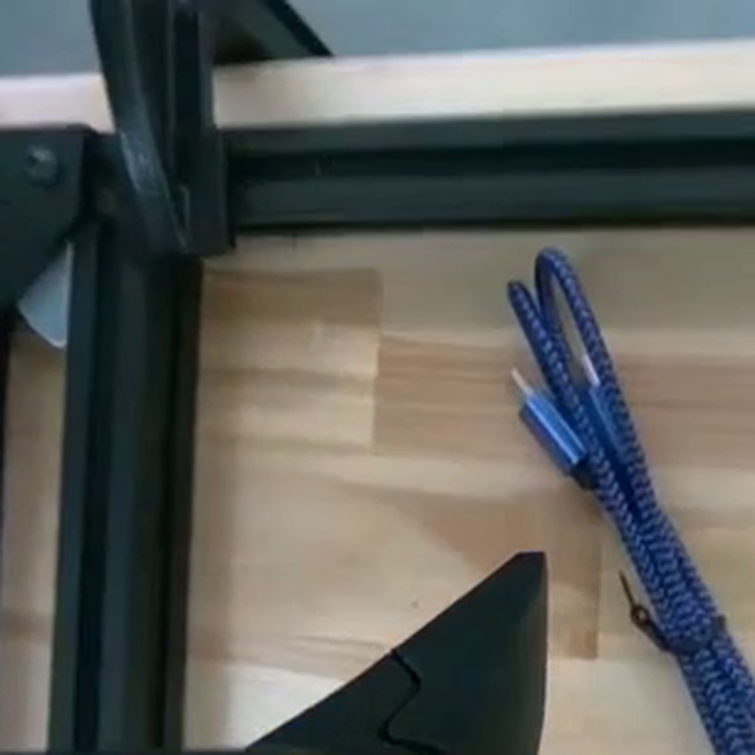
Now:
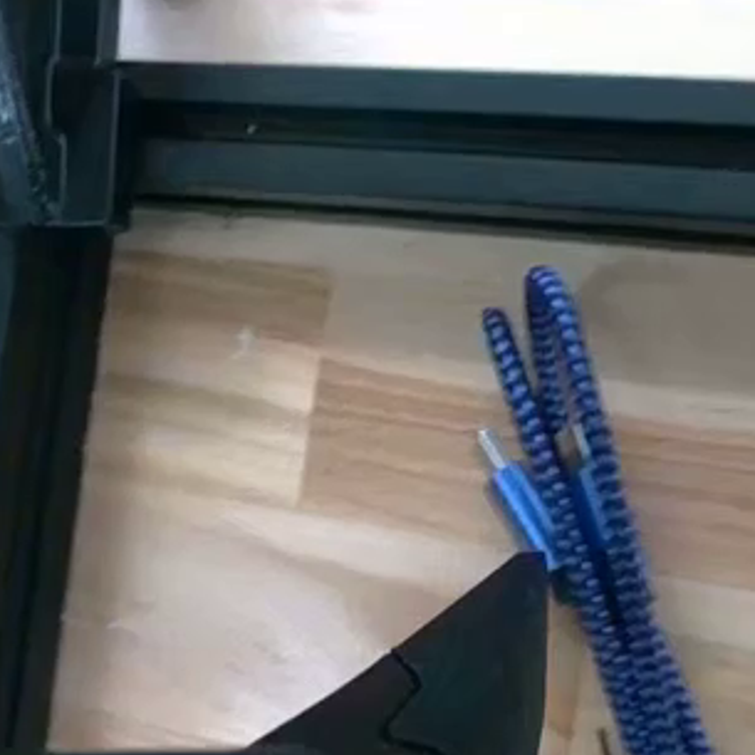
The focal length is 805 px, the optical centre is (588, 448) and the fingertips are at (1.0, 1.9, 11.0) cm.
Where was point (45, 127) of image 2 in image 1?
[172, 180]
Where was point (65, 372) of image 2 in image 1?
[178, 370]
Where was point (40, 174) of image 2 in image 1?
[173, 216]
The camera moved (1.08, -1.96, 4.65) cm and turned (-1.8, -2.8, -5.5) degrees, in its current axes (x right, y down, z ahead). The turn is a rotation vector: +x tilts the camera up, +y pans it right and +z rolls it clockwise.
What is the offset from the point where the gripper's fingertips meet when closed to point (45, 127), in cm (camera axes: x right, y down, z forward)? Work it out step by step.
In image 1: (172, 180)
Lens distortion: small
With the camera's turn undone = (172, 180) rotated by (1.8, 2.8, 5.5) degrees = (244, 122)
Disparity in x = 244 - 45 = 199 px
Pixels from centre = 244 - 588 = -344 px
Depth = (focal length * move right - pixels from centre * move ahead) / disparity = (805 * 1.08 - (-344) * 4.65) / 199 = (869.4 - (-1599.6)) / 199 = 2469 / 199 = 12.4 cm
Right of the camera = (x - centre x) * depth / focal length = (45 - 588) * 12.4 / 805 = -8.4 cm
Down from the camera = (y - centre y) * depth / focal length = (127 - 448) * 12.4 / 805 = -4.9 cm
From the fingertips = (right, down, depth) - fingertips = (-8.4, -4.9, 12.4) - (1.0, 1.9, 11.0) = (-9.4, -6.8, 1.4) cm
If I closed now, would that point be between the fingertips? no
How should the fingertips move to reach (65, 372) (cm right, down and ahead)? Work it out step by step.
In image 1: (178, 370)
Lens distortion: small
With the camera's turn undone = (178, 370) rotated by (1.8, 2.8, 5.5) degrees = (235, 310)
Disparity in x = 235 - 65 = 170 px
Pixels from centre = 235 - 588 = -353 px
Depth = (focal length * move right - pixels from centre * move ahead) / disparity = (805 * 1.08 - (-353) * 4.65) / 170 = (869.4 - (-1641.45)) / 170 = 2510.85 / 170 = 14.8 cm
Right of the camera = (x - centre x) * depth / focal length = (65 - 588) * 14.8 / 805 = -9.6 cm
Down from the camera = (y - centre y) * depth / focal length = (372 - 448) * 14.8 / 805 = -1.4 cm
From the fingertips = (right, down, depth) - fingertips = (-9.6, -1.4, 14.8) - (1.0, 1.9, 11.0) = (-10.6, -3.3, 3.8) cm
If I closed now, would that point be between the fingertips? no
